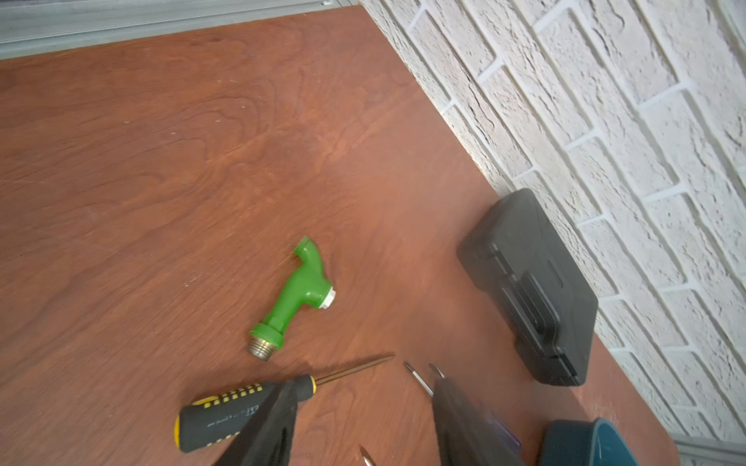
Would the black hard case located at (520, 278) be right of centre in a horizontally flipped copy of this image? no
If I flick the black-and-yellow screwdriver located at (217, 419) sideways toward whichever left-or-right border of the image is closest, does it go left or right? left
